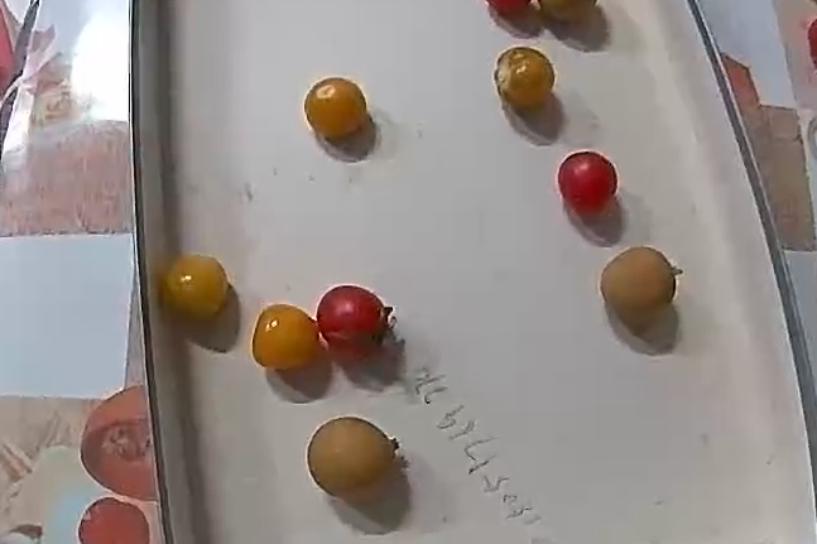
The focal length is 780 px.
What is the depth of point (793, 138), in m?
0.281
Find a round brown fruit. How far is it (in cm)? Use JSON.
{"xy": [350, 456], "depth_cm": 23.4}
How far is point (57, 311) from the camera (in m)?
0.274
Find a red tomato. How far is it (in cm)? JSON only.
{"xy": [589, 182], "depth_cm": 25.5}
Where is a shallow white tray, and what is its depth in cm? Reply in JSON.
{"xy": [637, 478], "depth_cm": 25.4}
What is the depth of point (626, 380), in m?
0.260
